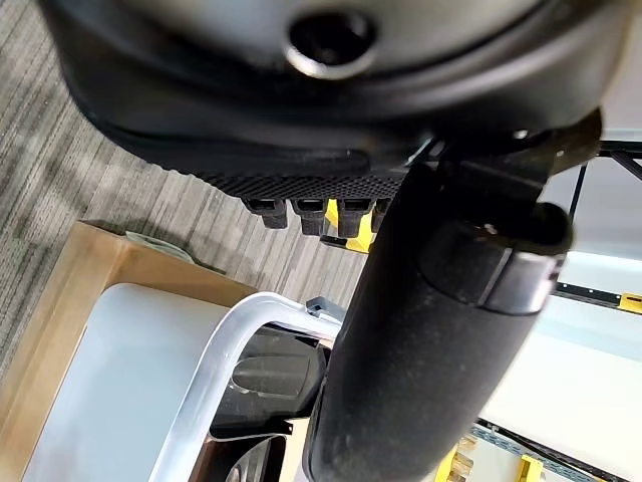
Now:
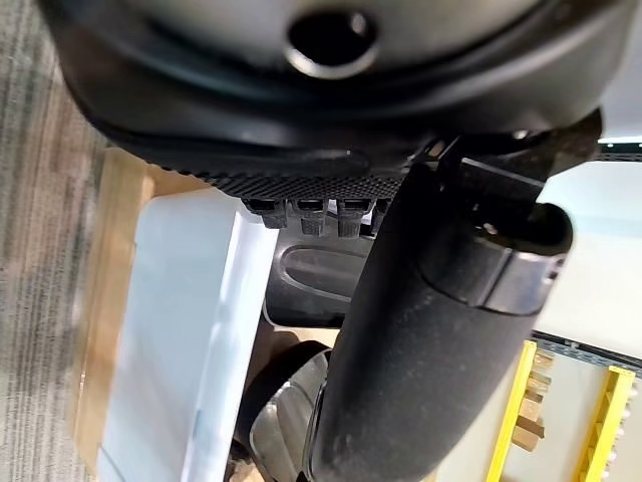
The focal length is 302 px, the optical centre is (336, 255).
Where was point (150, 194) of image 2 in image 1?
[114, 276]
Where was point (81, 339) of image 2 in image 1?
[1, 410]
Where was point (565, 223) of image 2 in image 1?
on the gripper
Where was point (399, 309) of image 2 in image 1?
on the gripper
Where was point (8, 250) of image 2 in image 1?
out of view
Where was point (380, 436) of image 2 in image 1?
moved
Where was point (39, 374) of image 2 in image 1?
out of view
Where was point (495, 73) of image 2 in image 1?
on the gripper
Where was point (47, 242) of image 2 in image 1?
out of view
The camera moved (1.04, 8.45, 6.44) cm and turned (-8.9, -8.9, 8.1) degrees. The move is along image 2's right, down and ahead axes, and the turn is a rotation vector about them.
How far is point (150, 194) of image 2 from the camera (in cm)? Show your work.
Match in image 1: (114, 276)
Lens distortion: small
Corrected for the turn = (114, 276) rotated by (8.9, 8.9, -8.1) degrees = (182, 254)
Disparity in y = 254 − 194 = 60 px
Pixels from centre = 254 − 255 = -1 px
Depth = (focal length × move down − pixels from centre × move ahead) / disparity = (302 × 8.45 − (-1) × 6.44) / 60 = (2551.9 − (-6.44)) / 60 = 2558.34 / 60 = 42.6 cm
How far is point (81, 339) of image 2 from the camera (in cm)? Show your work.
Match in image 1: (1, 410)
Lens distortion: too large to triangulate
Estimated depth ≈ 50.3 cm
